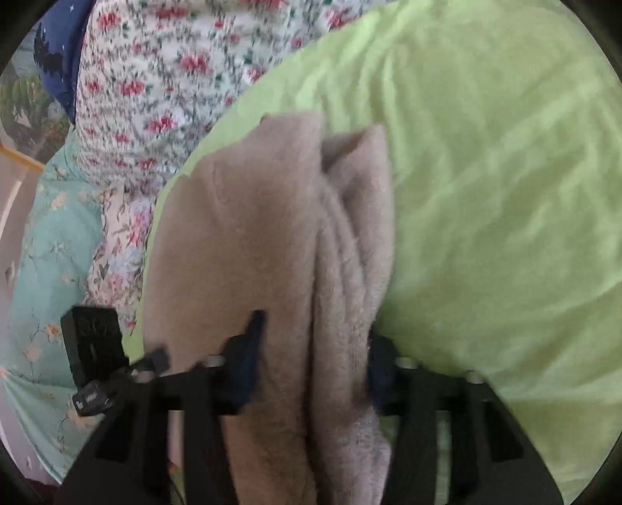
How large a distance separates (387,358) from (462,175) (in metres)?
0.084

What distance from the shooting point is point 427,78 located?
96 mm

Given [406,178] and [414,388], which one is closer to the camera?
[414,388]

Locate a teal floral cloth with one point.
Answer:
(51,241)

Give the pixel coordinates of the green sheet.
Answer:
[485,175]

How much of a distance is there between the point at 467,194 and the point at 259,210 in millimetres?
98

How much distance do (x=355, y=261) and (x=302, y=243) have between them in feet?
0.077

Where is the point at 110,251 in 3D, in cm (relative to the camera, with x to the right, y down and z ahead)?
(-54.6, -1.0, 48.8)

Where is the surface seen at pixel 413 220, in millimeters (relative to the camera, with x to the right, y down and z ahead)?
(48, -16, 101)

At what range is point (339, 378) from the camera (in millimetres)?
84

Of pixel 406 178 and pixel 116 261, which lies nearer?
pixel 406 178

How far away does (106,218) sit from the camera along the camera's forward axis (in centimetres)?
49.6

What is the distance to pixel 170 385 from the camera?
65 millimetres

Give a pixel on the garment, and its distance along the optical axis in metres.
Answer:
(271, 241), 0.108 metres

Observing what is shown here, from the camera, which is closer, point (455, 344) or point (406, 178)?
point (455, 344)

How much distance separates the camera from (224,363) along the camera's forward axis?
7.7 centimetres

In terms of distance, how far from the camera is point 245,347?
8.6 centimetres

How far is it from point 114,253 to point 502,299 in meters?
0.734

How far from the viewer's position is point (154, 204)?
512 millimetres

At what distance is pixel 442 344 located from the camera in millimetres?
77
